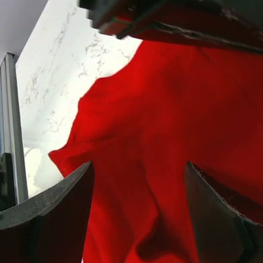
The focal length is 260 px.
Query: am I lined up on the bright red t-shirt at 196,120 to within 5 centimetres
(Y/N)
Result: Y.
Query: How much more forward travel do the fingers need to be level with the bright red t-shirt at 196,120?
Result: 2.5 centimetres.
